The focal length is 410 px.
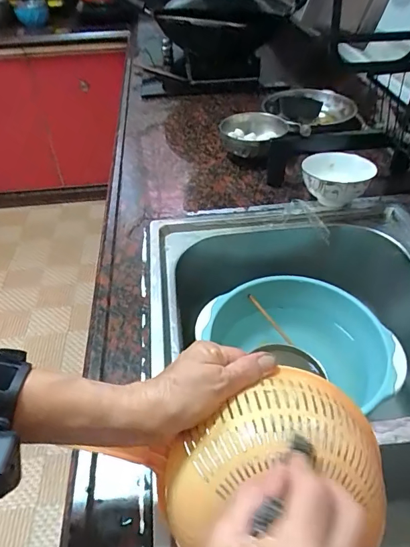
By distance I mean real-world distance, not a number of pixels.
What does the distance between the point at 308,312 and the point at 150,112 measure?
2.381 feet

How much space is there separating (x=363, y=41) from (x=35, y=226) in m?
2.09

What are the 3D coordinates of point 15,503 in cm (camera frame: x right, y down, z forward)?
(-55.5, 67.1, 120.0)

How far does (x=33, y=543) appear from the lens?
1132 millimetres

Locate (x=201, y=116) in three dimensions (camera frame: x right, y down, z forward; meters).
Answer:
(-0.008, -0.437, 1.142)

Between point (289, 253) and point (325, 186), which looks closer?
point (325, 186)

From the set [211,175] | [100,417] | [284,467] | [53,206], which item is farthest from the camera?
[53,206]

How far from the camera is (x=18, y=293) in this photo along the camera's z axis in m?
2.10

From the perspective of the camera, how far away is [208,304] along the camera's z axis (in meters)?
0.68

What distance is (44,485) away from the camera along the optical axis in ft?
4.10

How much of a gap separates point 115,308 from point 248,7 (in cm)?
115.2

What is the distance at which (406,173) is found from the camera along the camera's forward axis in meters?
0.77

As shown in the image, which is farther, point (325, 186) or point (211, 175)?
point (211, 175)

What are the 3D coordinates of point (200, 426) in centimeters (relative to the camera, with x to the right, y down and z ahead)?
(-0.3, 11.5, 30.9)

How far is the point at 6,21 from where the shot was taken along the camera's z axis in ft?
6.75

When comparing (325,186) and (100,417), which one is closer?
(100,417)

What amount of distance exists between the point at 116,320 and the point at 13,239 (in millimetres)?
2012

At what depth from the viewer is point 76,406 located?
0.915 ft

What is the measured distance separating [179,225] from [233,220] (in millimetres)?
95

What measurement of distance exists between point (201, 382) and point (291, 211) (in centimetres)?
49.5

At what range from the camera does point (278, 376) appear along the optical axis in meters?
0.33

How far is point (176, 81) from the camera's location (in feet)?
4.32

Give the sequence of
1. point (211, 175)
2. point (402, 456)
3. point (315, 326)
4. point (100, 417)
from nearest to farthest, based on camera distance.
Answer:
1. point (100, 417)
2. point (402, 456)
3. point (315, 326)
4. point (211, 175)
